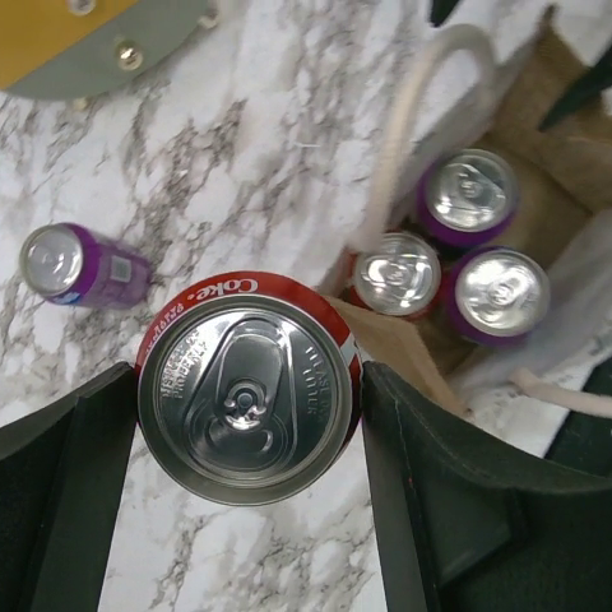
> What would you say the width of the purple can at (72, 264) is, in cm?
about 5.7 centimetres
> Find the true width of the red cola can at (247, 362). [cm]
about 5.6 centimetres
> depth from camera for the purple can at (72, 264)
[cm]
about 37.2 centimetres
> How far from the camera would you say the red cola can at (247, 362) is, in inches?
about 5.0 inches
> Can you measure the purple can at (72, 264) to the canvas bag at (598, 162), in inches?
about 14.6 inches
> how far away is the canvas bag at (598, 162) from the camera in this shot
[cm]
about 32.3 centimetres
